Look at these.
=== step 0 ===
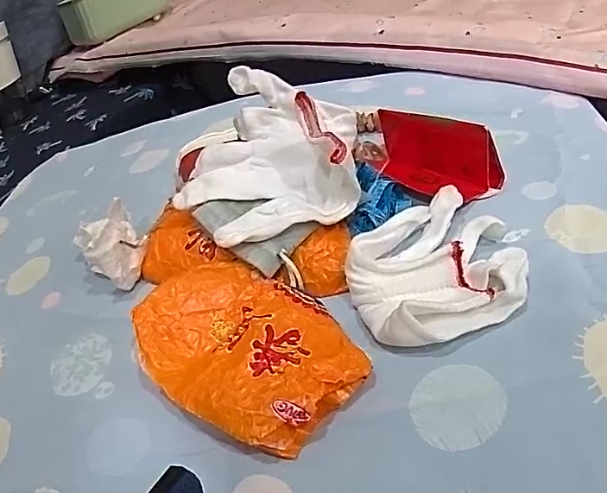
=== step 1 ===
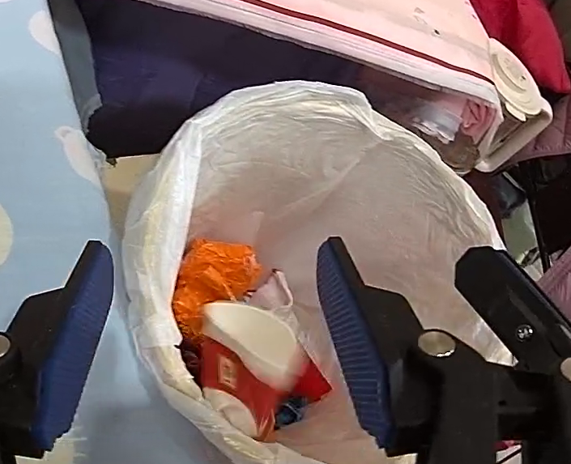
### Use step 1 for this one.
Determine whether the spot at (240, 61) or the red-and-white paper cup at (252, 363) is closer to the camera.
The red-and-white paper cup at (252, 363) is the nearer one.

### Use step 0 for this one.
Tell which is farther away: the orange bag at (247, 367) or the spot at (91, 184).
The spot at (91, 184) sits farther back.

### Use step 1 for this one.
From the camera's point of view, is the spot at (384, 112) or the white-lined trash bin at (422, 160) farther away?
The farther one is the spot at (384, 112).

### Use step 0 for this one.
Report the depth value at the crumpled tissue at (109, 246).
It's 33.7 centimetres away.

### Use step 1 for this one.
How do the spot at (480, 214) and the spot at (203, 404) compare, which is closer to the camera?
The spot at (203, 404).

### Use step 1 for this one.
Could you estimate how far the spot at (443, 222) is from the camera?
Approximately 36.3 centimetres.

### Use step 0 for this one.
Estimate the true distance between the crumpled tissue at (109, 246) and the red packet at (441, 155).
Best guess: 23.7 centimetres.

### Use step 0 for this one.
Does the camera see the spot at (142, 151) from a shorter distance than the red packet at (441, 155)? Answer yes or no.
No

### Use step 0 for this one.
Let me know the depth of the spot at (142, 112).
It's 80.9 centimetres away.

